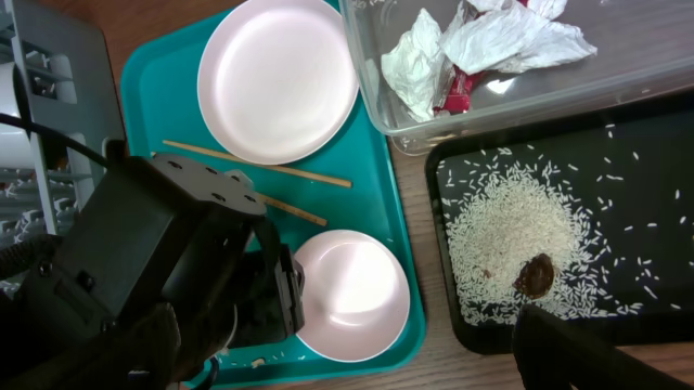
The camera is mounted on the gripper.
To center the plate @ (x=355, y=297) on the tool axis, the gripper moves 1 cm right and 18 cm down.
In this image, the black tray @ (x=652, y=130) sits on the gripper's right.
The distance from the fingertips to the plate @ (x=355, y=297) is 28 cm.
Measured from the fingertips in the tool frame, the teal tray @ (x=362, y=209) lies 2 cm right, 10 cm down and 25 cm forward.
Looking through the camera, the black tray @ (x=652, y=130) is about 30 cm away.
